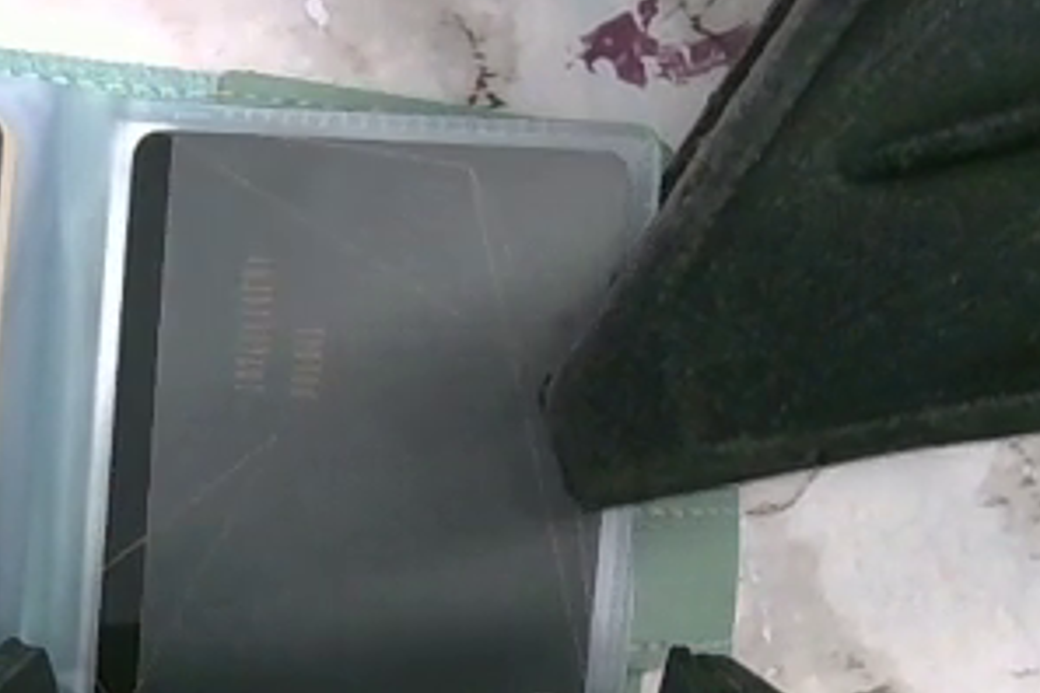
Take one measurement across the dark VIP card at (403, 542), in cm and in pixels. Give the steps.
Actual size ≈ 5.4 cm
Edge pixels: (111, 514), (596, 561)
Apparent size = sqrt((596 - 111)^2 + (561 - 514)^2) = 487 px
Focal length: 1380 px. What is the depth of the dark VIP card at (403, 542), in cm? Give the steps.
Depth = focal length * actual size / apparent size = 1380 * 5.4 / 487 = 15.3 cm
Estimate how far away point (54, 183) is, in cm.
15.0
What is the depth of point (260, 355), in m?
0.151
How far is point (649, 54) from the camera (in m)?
0.175
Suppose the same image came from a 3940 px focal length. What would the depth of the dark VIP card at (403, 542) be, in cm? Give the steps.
Depth = focal length * actual size / apparent size = 3940 * 5.4 / 487 = 43.7 cm
